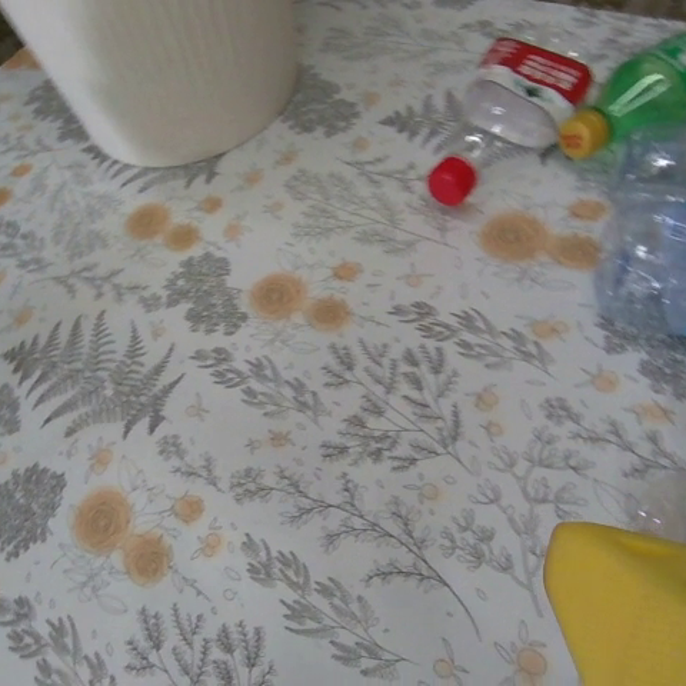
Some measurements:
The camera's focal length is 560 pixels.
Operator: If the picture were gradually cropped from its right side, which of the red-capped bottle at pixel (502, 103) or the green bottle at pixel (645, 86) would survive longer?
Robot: the red-capped bottle
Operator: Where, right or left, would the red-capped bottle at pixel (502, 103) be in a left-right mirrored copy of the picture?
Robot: left
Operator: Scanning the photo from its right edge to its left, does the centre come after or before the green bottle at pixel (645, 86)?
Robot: after
